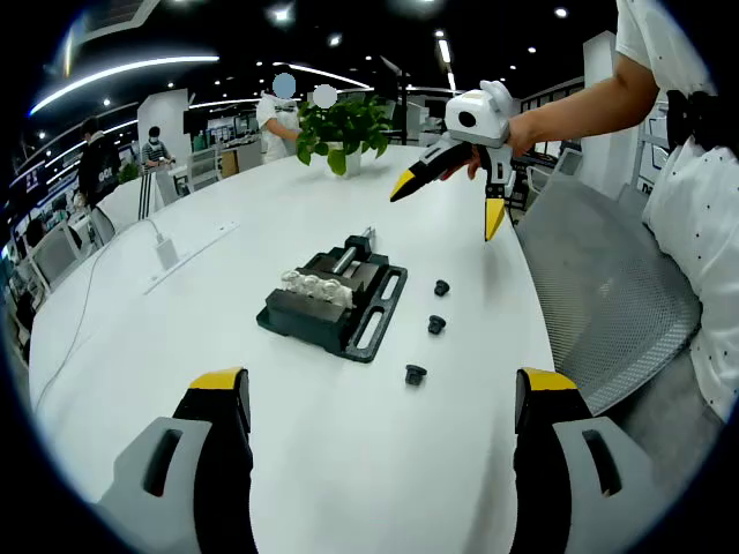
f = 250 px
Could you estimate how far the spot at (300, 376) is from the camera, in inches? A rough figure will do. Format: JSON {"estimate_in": 8}
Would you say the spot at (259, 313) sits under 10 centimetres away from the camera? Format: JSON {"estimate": false}
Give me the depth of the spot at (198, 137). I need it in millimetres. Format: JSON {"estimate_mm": 2695}
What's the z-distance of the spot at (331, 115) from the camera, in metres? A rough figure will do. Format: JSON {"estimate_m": 0.67}
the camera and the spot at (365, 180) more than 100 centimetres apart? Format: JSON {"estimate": false}
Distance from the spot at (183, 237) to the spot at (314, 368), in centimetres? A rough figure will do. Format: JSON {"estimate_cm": 50}
